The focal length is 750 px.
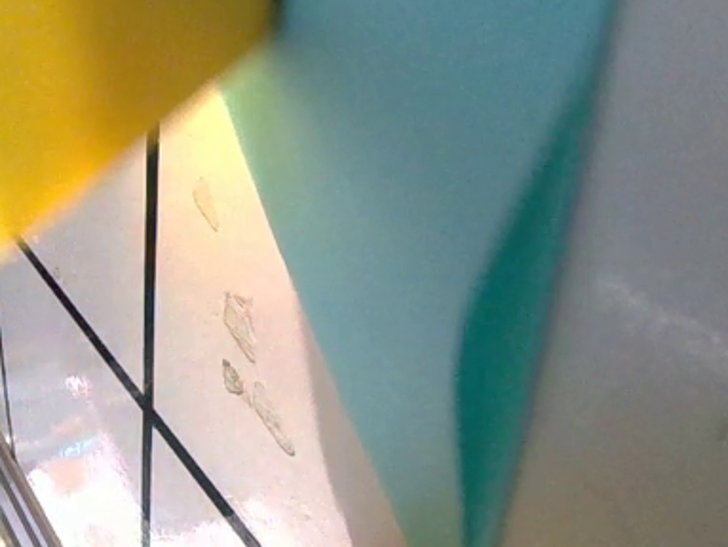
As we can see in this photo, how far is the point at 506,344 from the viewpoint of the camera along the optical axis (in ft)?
0.221

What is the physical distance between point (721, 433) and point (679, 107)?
0.075 feet

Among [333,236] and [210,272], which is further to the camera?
[210,272]

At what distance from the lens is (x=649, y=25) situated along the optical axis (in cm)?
5.2

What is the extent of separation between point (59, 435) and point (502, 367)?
16.1cm

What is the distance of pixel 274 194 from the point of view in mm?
91

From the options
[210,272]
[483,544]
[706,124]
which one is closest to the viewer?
[706,124]

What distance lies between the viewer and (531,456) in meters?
0.068

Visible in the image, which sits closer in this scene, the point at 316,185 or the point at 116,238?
the point at 316,185

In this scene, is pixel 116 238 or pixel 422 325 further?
pixel 116 238

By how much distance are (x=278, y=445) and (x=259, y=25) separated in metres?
0.055

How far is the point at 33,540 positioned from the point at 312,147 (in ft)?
0.754

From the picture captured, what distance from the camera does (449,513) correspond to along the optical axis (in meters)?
0.078

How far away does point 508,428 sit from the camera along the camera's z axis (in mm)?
69

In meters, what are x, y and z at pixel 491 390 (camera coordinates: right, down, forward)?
(0.012, 0.011, 0.070)

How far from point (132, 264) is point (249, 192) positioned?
4.4 centimetres

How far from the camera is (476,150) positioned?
0.066 meters

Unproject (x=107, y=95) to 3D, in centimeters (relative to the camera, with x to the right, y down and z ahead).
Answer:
(-2.4, -1.6, 6.9)

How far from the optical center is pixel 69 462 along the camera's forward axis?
19.3 cm

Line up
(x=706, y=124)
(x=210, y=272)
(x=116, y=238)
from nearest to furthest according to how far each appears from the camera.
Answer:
(x=706, y=124)
(x=210, y=272)
(x=116, y=238)

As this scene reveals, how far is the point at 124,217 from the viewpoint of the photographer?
0.127 meters

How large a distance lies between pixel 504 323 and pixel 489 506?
19 mm

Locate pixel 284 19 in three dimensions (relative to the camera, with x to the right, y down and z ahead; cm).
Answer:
(-0.9, -2.7, 8.2)
